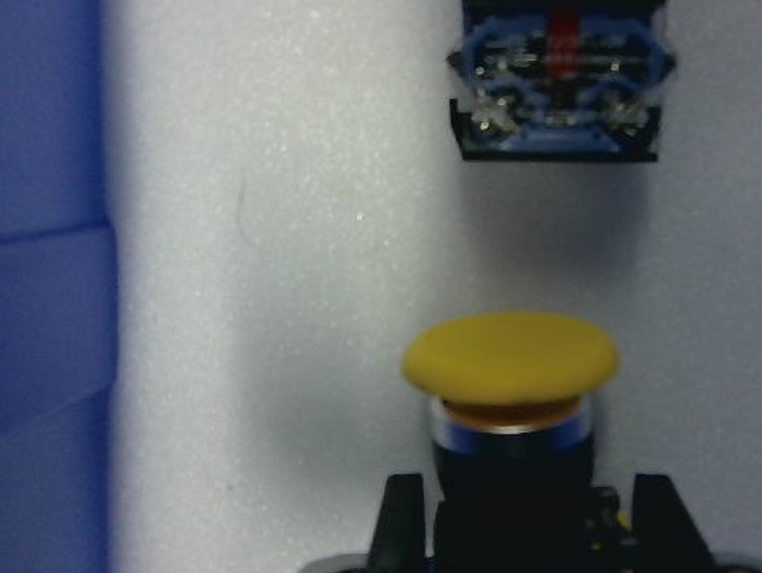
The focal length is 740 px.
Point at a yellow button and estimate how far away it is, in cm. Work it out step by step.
Position in the image: (506, 358)
Endpoints: (404, 358), (617, 358)
Span in the image = 617 - 404 = 213 px
Actual span: about 4.0 cm
Distance from the camera = focal length * actual span / span in the image = 740 * 4.0 / 213 = 13.9 cm
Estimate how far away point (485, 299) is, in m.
0.153
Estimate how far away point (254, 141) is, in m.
0.148
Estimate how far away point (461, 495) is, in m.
0.131
